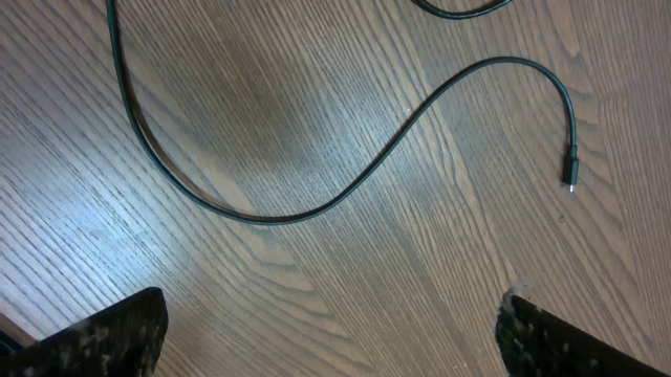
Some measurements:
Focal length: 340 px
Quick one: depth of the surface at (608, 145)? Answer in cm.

Depth: 30.1 cm.

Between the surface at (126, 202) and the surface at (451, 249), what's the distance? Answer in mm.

The distance is about 263 mm.

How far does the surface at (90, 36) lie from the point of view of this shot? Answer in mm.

That's 206 mm.

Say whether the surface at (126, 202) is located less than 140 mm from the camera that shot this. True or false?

false

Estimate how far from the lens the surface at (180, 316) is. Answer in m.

The camera is 0.274 m from the surface at (180, 316).

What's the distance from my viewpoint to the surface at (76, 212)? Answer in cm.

23.5 cm from the camera.

